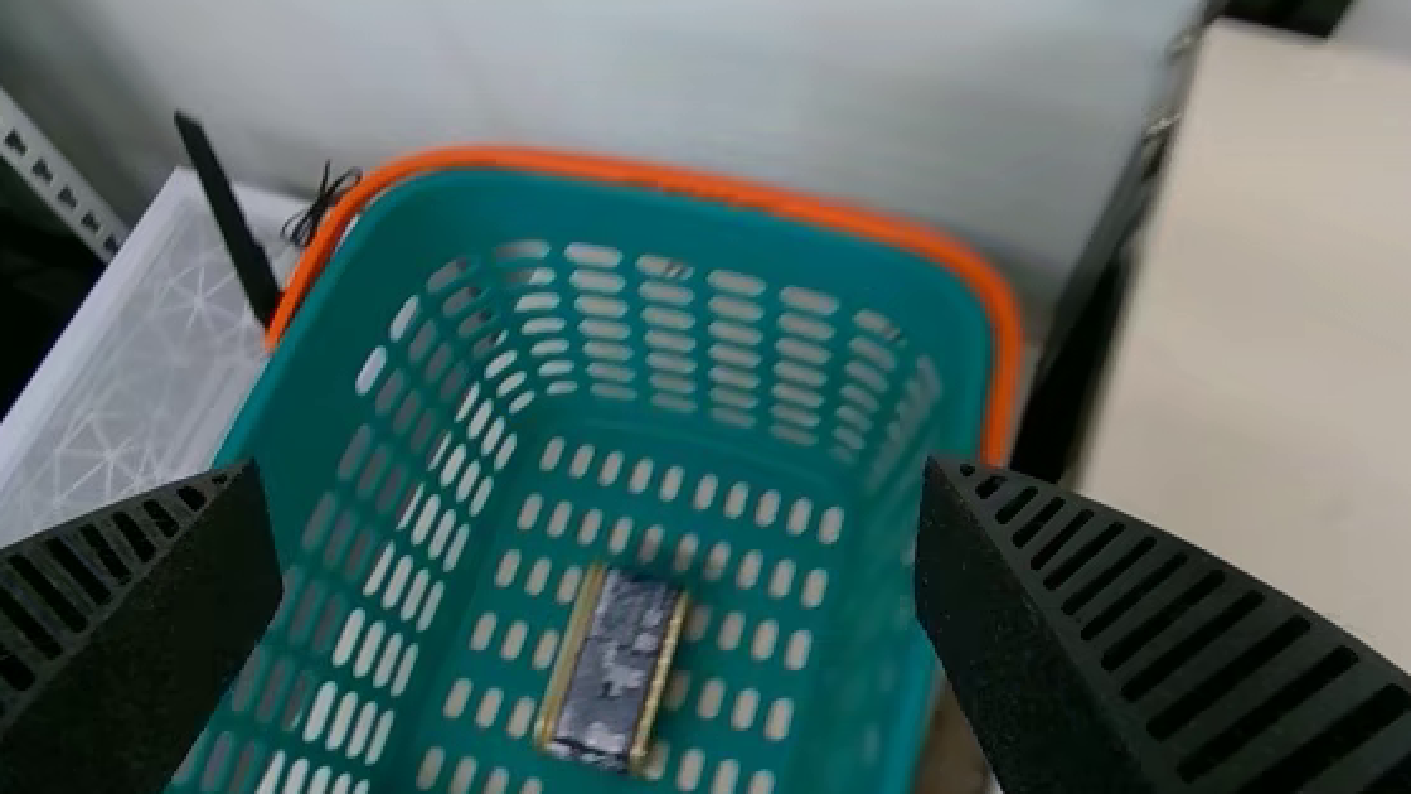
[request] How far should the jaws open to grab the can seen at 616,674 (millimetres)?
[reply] 52 millimetres.
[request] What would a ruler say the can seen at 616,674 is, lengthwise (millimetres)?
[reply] 91 millimetres.
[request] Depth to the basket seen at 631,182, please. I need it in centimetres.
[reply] 42.5 centimetres.
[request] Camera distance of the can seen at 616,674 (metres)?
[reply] 0.468 metres.
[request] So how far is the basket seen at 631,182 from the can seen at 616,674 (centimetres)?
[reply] 22.5 centimetres.
